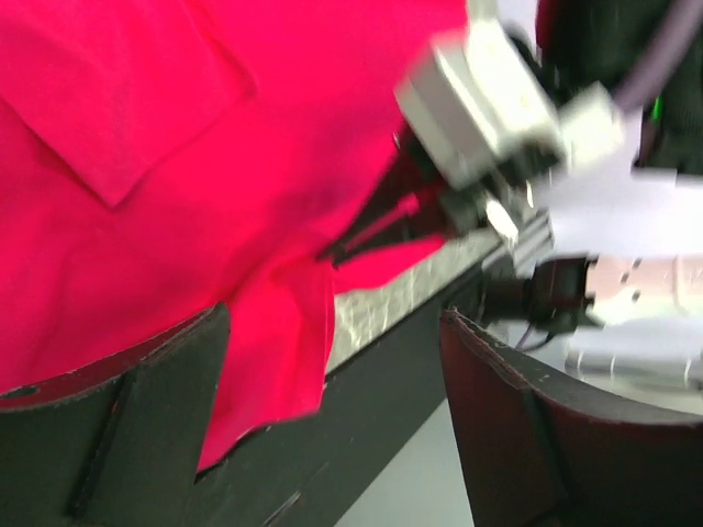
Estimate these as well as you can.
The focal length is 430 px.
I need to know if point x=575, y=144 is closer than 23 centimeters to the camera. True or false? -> True
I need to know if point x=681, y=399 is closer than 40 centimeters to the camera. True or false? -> False
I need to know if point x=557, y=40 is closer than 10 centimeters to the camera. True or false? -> False
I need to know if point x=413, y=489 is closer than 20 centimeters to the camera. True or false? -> False
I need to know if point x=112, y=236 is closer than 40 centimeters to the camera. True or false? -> True
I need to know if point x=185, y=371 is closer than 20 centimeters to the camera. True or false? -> True
